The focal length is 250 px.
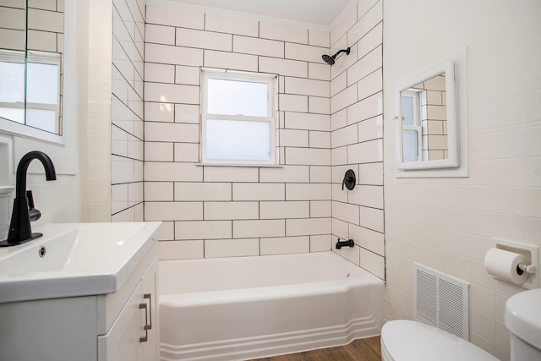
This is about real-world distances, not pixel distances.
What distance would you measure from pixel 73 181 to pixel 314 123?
75.6 inches

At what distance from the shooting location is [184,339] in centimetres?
147

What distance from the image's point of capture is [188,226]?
215cm

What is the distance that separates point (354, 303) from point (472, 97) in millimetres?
1432

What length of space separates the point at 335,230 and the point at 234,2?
7.30 feet

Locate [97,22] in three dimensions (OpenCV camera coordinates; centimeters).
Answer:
(-97, -88, 138)

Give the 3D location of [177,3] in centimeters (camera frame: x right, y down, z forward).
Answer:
(-79, -151, 210)

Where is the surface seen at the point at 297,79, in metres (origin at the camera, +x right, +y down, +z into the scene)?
(0.26, -0.97, 2.37)

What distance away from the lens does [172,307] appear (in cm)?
145

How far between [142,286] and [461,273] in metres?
1.46

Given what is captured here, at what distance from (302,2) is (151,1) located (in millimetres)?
1265

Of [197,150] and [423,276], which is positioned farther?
[197,150]

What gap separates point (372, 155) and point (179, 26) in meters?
1.95

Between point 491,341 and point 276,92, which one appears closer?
point 491,341

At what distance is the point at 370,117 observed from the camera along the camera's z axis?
1897 mm

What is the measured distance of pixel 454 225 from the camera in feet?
4.19

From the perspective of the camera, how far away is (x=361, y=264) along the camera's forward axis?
2.01 m

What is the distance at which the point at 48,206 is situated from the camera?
1.05 metres

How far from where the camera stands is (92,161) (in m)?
1.36

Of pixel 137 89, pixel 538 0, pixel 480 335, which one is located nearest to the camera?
pixel 538 0

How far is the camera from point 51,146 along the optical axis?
108 cm

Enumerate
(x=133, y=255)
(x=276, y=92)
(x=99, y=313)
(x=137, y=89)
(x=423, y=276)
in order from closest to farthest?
(x=99, y=313) < (x=133, y=255) < (x=423, y=276) < (x=137, y=89) < (x=276, y=92)

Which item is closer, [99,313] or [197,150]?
[99,313]
